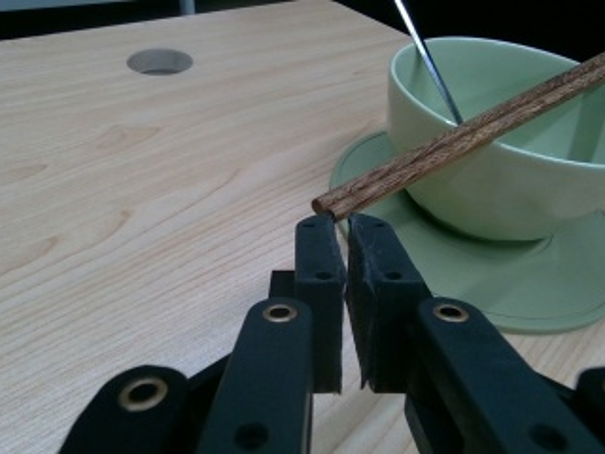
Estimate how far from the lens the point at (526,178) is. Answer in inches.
6.0 inches
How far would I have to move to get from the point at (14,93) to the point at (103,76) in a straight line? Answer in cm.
5.8 centimetres
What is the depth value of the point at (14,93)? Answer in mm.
269 millimetres
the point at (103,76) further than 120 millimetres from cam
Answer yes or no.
Yes
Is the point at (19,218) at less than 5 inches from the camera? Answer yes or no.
No
